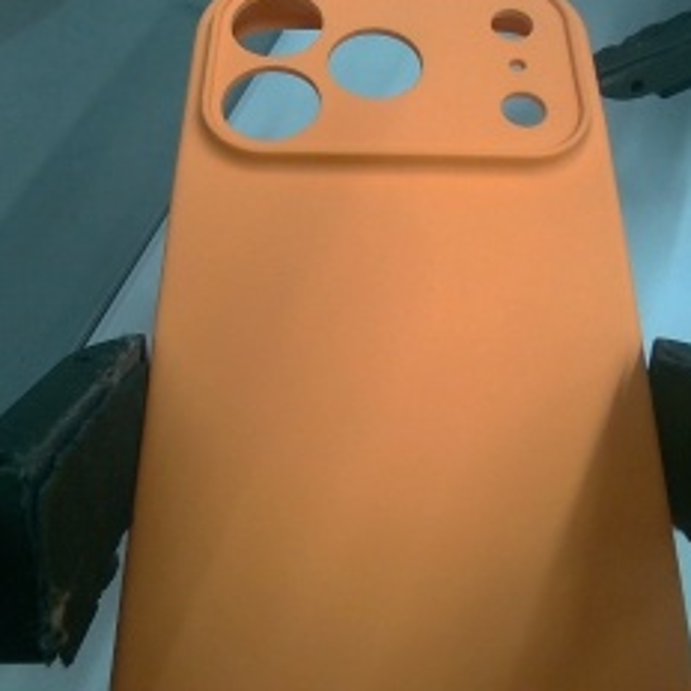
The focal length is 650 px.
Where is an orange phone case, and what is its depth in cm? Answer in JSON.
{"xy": [403, 534], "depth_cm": 7.9}
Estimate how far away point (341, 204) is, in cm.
9.5
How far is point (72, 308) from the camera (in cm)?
17.4
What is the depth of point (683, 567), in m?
0.155
